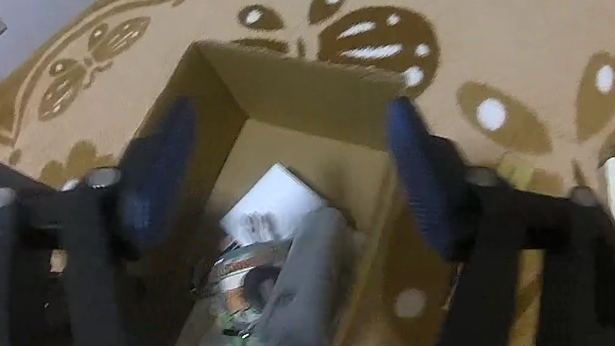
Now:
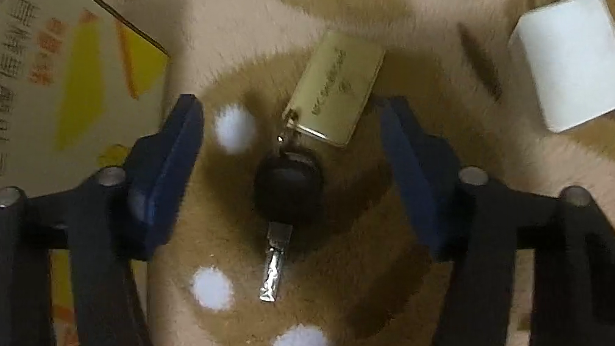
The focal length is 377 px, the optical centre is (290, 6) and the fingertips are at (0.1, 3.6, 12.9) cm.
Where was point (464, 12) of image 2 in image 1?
[577, 153]
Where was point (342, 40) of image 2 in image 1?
[514, 160]
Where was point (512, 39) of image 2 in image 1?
[600, 171]
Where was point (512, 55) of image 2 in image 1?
[597, 180]
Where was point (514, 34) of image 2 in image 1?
[601, 168]
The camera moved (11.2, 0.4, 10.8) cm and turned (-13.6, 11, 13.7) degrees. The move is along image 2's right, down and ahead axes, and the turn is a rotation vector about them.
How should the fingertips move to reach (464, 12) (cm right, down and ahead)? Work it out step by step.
Same point in image 1: (577, 153)
Lens distortion: too large to triangulate
Estimated depth ≈ 15.8 cm
Right of the camera ≈ 7.9 cm
Down from the camera ≈ 0.3 cm
From the fingertips = (right, down, depth) - fingertips = (7.9, 0.3, 15.8) - (0.1, 3.6, 12.9) = (7.8, -3.3, 2.9) cm
Between the fingers? no
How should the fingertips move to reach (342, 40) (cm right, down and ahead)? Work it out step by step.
Same point in image 1: (514, 160)
Lens distortion: too large to triangulate
Estimated depth ≈ 16.2 cm
Right of the camera = (x - centre x) * depth / focal length = (342 - 290) * 16.2 / 377 = 2.2 cm
Down from the camera = (y - centre y) * depth / focal length = (40 - 6) * 16.2 / 377 = 1.5 cm
From the fingertips = (right, down, depth) - fingertips = (2.2, 1.5, 16.2) - (0.1, 3.6, 12.9) = (2.1, -2.1, 3.3) cm
Between the fingers? no
